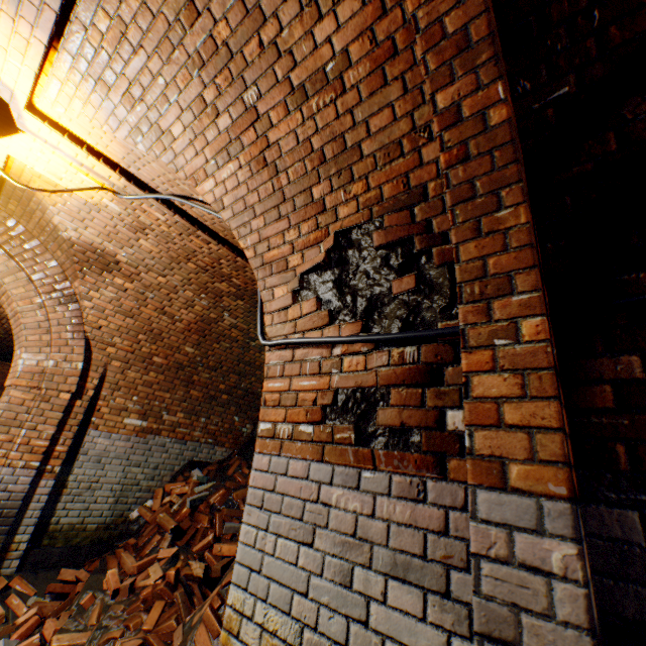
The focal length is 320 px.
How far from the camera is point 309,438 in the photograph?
1.76 metres

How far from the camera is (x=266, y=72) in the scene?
200 cm

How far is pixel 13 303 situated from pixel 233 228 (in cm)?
418

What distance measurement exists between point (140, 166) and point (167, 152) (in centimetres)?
82

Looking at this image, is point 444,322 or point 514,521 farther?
point 444,322

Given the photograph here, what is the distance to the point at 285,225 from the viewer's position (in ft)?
7.41

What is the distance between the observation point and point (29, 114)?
290 centimetres

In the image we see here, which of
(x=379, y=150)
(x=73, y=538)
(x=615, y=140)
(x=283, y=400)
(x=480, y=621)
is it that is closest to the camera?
(x=480, y=621)

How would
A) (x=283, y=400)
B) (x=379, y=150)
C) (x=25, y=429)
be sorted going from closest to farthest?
(x=379, y=150), (x=283, y=400), (x=25, y=429)

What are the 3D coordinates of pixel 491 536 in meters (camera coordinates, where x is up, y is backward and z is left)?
(-0.62, -0.94, -0.49)

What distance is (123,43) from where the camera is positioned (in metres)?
2.29

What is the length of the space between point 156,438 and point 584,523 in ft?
20.7

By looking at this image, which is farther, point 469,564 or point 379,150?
point 379,150

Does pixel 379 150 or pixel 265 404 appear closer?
pixel 379 150

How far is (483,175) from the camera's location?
1272 millimetres

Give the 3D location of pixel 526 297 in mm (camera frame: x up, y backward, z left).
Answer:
(88, -1101, -693)

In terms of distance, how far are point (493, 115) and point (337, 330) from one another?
3.88 feet

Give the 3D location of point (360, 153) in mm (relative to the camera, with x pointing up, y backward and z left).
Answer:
(966, -1846, -216)

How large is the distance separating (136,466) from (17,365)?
2365 mm

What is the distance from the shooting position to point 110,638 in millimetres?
3062

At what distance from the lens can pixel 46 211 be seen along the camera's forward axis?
13.5 ft

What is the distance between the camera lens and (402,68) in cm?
162

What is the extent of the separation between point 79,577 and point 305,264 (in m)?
5.11
